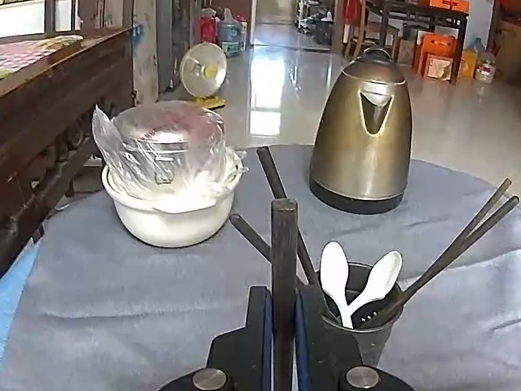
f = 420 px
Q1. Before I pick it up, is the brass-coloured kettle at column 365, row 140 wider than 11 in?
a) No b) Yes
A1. a)

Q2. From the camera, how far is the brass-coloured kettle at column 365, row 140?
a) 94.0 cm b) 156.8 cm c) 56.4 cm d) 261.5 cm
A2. c)

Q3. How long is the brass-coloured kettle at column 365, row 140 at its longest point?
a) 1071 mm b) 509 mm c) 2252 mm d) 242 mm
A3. d)

